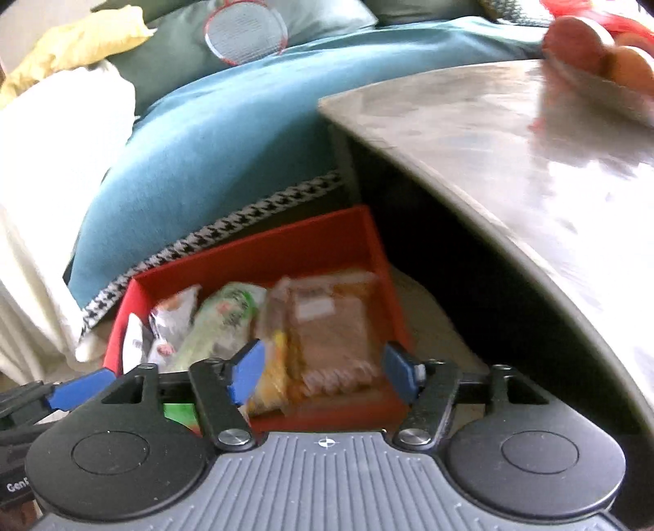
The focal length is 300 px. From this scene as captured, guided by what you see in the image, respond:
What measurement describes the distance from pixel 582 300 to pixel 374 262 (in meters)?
0.20

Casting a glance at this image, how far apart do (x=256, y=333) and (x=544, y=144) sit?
11.17 inches

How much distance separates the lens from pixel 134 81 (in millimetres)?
542

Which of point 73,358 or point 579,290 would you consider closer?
point 579,290

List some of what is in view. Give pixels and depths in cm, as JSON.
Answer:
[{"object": "brown biscuit packet", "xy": [331, 343], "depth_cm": 23.6}]

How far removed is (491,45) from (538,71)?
116 millimetres

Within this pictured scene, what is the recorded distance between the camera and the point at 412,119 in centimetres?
21.5

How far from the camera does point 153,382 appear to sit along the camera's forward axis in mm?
74

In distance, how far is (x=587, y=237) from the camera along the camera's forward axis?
111 millimetres

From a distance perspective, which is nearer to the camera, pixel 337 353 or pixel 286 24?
pixel 337 353

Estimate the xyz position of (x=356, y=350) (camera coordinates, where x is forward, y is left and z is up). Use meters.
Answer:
(0.228, -0.023, -0.057)

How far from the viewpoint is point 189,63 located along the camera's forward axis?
57.3 centimetres

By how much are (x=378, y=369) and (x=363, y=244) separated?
0.13 metres

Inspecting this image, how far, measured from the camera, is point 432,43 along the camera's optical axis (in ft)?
1.17

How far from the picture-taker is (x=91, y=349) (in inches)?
12.55

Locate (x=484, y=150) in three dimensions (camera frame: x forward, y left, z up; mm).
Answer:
(171, -105, 84)

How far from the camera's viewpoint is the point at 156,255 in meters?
0.31

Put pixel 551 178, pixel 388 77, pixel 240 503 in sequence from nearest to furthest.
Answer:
pixel 240 503
pixel 551 178
pixel 388 77
